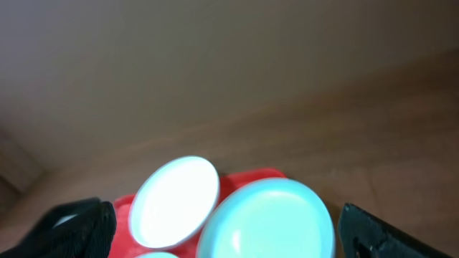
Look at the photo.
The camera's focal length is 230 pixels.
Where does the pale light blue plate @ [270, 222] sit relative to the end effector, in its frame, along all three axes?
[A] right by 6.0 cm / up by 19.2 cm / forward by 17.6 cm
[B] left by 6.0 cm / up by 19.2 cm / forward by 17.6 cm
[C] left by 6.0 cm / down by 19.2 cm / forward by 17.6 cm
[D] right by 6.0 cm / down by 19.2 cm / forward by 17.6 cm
D
